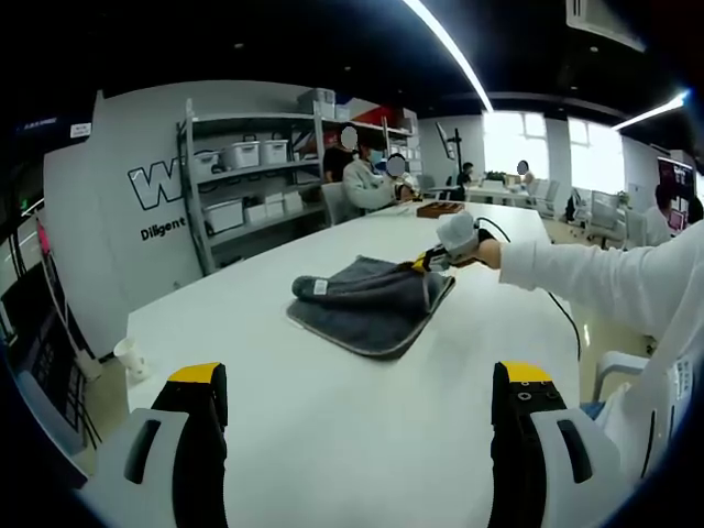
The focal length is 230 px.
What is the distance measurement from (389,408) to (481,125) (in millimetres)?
6819

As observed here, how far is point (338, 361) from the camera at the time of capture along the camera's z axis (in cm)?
39.3

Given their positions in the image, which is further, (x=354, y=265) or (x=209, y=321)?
(x=354, y=265)

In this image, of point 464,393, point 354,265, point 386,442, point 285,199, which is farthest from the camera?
point 285,199

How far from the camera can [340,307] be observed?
21.35 inches

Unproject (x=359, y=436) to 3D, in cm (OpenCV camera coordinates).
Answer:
(0.4, 23.0, 24.9)

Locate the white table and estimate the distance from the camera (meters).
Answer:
[330, 429], 0.262 meters

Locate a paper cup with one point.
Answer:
[131,358]

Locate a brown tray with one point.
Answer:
(440, 208)

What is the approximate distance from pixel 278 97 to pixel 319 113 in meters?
0.869

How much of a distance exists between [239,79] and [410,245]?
9.874ft

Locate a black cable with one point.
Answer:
(567, 319)

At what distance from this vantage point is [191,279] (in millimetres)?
2091

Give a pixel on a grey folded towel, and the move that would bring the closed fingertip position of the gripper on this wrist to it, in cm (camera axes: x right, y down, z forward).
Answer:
(372, 303), offset (4.0, 3.9, 40.6)

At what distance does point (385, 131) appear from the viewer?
342.2 centimetres

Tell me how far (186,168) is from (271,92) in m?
1.602

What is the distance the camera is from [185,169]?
69.91 inches

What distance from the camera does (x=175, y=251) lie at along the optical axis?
1904 millimetres

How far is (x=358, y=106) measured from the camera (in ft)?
12.362

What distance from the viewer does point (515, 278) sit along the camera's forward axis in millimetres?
342

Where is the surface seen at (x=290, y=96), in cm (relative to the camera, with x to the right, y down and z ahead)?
(-94.1, -242.3, 262.4)

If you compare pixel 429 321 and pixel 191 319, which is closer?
pixel 429 321
